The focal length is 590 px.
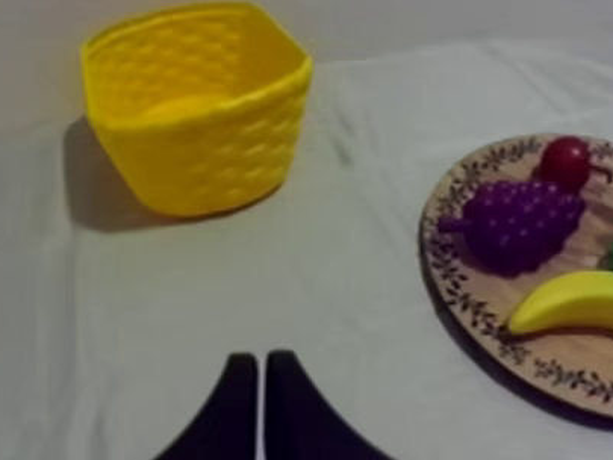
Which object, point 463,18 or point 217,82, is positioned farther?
point 463,18

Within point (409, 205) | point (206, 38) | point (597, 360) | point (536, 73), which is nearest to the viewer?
point (597, 360)

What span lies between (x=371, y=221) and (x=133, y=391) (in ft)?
0.79

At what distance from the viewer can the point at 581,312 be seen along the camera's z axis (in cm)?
38.3

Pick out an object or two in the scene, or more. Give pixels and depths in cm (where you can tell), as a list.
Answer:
- grapes [521,221]: 42.2 cm
- basket [197,106]

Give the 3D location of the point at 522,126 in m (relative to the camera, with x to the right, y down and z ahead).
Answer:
(0.237, -0.113, 0.600)

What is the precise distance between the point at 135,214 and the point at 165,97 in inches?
7.14

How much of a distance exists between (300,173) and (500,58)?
0.36 metres

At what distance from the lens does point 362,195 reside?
1.716 feet

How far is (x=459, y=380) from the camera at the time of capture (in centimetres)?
37.9

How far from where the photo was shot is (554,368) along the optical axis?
0.37 metres

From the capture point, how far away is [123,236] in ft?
1.63

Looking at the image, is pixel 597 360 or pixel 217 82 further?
pixel 217 82

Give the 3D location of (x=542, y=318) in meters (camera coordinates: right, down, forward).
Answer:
(0.164, 0.059, 0.378)

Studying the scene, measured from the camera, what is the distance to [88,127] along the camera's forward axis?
2.093ft

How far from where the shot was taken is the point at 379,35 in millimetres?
714

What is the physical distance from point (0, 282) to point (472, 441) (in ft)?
1.32

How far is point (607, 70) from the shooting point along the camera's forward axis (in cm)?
70.4
